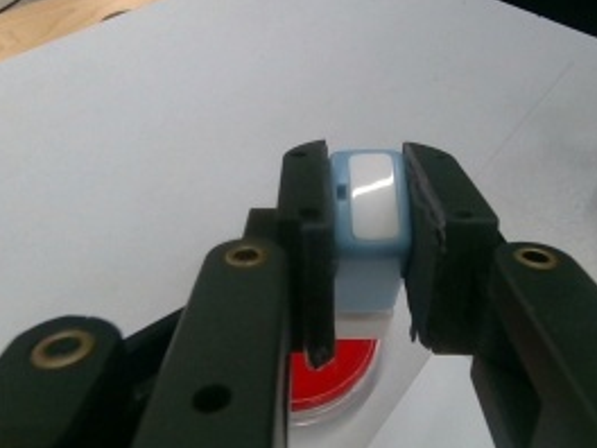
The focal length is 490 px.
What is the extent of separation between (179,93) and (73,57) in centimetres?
8.4

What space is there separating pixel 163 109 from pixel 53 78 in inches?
3.14

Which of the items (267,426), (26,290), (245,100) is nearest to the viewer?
(267,426)

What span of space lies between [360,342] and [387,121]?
171 millimetres

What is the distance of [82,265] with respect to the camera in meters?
0.238

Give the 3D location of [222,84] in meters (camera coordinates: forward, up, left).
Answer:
(0.337, 0.094, 0.051)

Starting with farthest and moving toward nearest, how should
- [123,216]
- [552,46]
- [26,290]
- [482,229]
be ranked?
[552,46] > [123,216] > [26,290] > [482,229]

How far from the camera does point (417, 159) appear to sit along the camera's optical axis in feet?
0.334

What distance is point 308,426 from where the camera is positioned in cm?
19.3

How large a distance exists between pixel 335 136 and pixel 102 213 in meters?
0.142

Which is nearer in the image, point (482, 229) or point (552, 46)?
point (482, 229)

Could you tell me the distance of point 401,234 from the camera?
9.6 cm

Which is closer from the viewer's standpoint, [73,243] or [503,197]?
[73,243]

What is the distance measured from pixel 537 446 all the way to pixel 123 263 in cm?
21.3

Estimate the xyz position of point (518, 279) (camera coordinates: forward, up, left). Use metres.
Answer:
(0.070, -0.008, -0.032)

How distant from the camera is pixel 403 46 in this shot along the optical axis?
0.385m

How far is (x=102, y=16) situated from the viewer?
416 millimetres

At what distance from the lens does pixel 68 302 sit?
0.737 ft

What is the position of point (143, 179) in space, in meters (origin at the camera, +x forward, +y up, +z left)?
(0.276, 0.024, 0.084)

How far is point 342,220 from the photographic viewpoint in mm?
98

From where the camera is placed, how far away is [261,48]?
0.369m

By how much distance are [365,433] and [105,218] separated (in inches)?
6.49

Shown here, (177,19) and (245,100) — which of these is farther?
(177,19)
